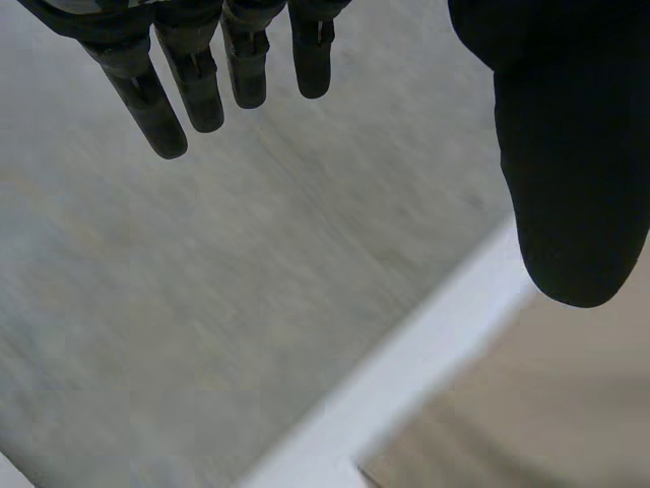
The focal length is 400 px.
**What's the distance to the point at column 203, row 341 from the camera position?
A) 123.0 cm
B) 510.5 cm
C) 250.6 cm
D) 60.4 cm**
D

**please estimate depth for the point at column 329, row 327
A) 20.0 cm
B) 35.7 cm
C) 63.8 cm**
C

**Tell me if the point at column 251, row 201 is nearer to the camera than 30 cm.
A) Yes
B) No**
B

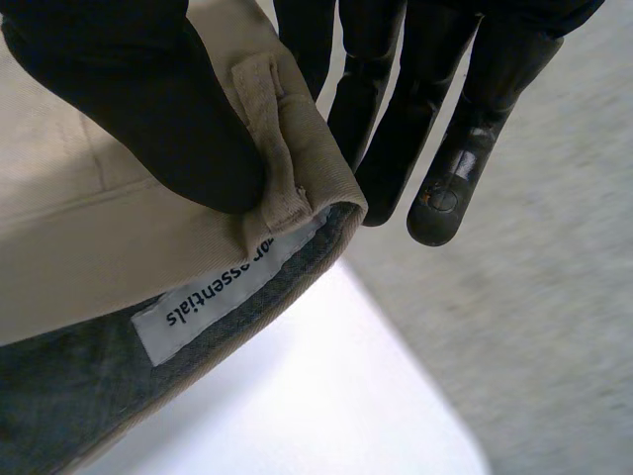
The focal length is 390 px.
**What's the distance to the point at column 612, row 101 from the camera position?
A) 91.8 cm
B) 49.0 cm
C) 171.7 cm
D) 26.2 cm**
B

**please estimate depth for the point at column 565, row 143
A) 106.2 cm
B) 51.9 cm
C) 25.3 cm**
B

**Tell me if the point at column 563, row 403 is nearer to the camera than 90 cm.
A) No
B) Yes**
B

